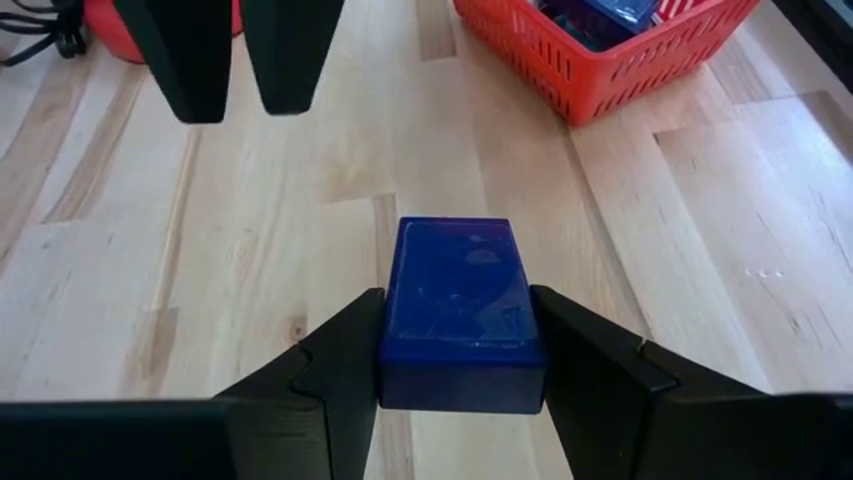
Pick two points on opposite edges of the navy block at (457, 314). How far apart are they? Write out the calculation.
Physical size ~ 3.2 cm
Edges: (385, 312), (533, 317)
Size in the image = sqrt((533 - 385)**2 + (317 - 312)**2) = 148 px
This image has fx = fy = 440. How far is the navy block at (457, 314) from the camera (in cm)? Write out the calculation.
Distance = focal length * physical size / size in the image = 440 * 3.2 / 148 = 9.5 cm
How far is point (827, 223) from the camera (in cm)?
18.1
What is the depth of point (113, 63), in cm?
32.1
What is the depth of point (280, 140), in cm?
25.4
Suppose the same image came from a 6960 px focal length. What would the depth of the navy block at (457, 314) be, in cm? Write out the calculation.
Distance = focal length * physical size / size in the image = 6960 * 3.2 / 148 = 150.5 cm
